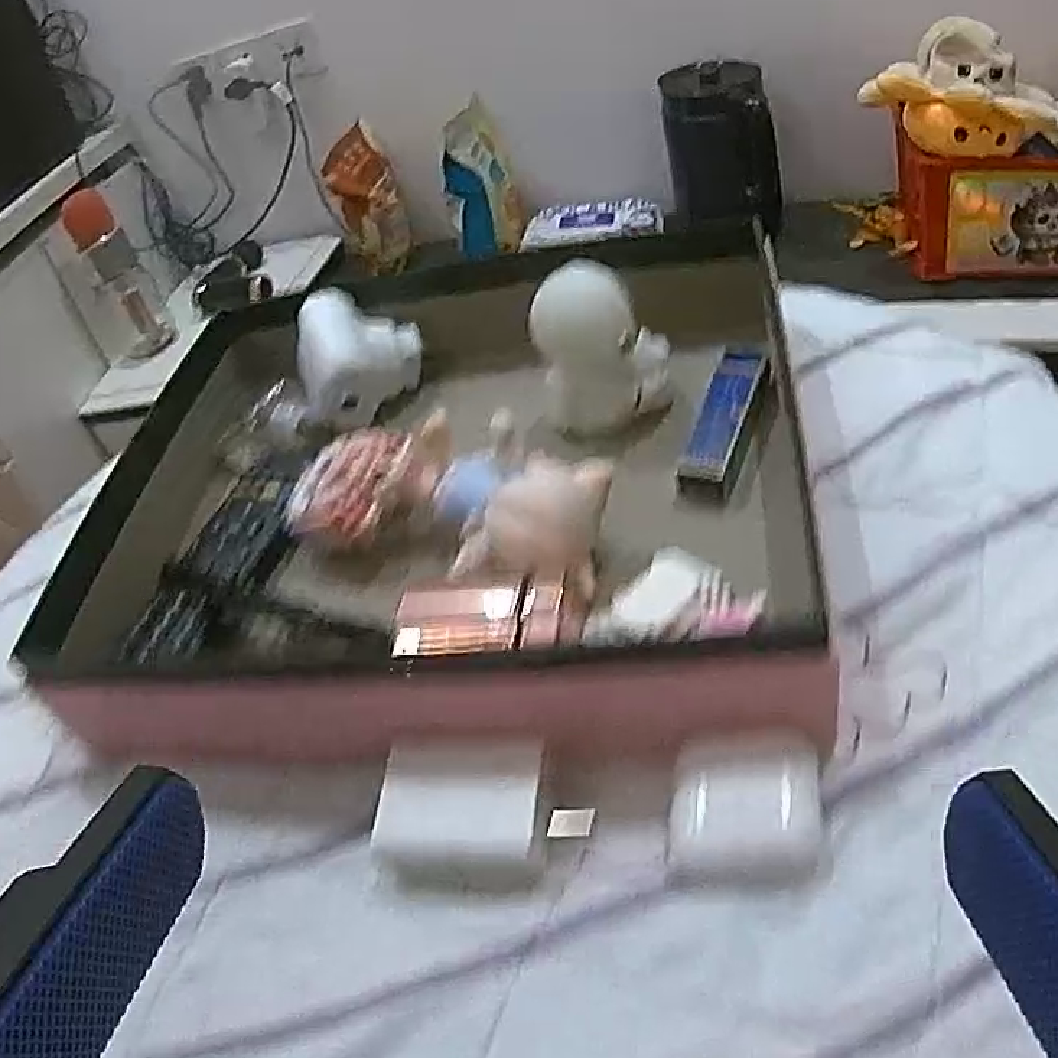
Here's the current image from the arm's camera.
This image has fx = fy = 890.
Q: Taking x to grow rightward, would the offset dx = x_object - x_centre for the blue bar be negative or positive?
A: positive
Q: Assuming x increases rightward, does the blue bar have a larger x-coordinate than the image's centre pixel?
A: yes
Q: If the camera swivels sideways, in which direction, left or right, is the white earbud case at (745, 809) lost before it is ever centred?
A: left
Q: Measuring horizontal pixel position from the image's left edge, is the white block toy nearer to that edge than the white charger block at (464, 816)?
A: no
